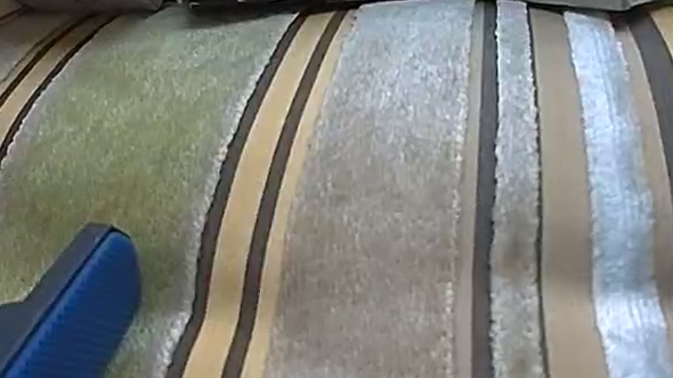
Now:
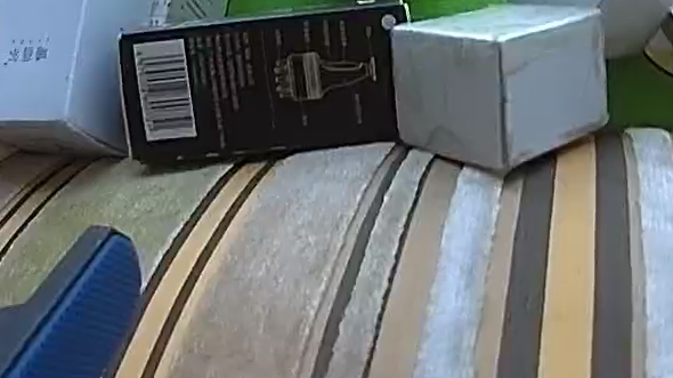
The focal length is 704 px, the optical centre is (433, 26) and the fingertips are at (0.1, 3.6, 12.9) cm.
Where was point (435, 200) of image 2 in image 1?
[550, 37]
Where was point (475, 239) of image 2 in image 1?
[610, 69]
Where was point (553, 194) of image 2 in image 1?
[664, 40]
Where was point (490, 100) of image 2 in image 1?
out of view
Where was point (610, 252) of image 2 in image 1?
out of view
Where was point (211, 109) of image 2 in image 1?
out of view
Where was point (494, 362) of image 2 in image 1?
[666, 185]
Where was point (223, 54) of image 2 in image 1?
out of view
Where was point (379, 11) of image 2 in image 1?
out of view
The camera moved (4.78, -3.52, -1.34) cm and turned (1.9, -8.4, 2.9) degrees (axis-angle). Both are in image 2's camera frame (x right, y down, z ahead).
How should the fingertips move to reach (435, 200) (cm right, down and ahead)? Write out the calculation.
In image 1: (550, 37)
Lens distortion: small
Corrected for the turn = (550, 37) rotated by (-1.9, 8.4, -2.9) degrees = (661, 52)
Shift in x = 661 - 435 = 226 px
Pixels from centre = 661 - 433 = 228 px
Depth = (focal length * move right - pixels from centre * move ahead) / shift = (704 * 4.78 - 228 * (-1.34)) / 226 = (3365.12 - (-305.52)) / 226 = 3670.64 / 226 = 16.2 cm
Right of the camera = (x - centre x) * depth / focal length = (435 - 433) * 16.2 / 704 = 0.0 cm
Down from the camera = (y - centre y) * depth / focal length = (200 - 26) * 16.2 / 704 = 4.0 cm
Offset = (right, down, depth) - fingertips = (0.0, 4.0, 16.2) - (0.1, 3.6, 12.9) = (-0.1, 0.4, 3.3) cm
Would closing now pinch that exact spot? no
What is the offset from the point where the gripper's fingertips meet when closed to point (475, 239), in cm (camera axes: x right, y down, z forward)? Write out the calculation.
In image 1: (610, 69)
Lens distortion: small
Corrected for the turn = (610, 69) rotated by (-1.9, 8.4, -2.9) degrees = (728, 83)
Shift in x = 728 - 475 = 253 px
Pixels from centre = 728 - 433 = 295 px
Depth = (focal length * move right - pixels from centre * move ahead) / shift = (704 * 4.78 - 295 * (-1.34)) / 253 = (3365.12 - (-395.3)) / 253 = 3760.42 / 253 = 14.9 cm
Right of the camera: about 0.9 cm
Down from the camera: about 4.7 cm
Offset = (right, down, depth) - fingertips = (0.9, 4.7, 14.9) - (0.1, 3.6, 12.9) = (0.8, 1.1, 2.0) cm
Would closing now pinch that exact spot? no
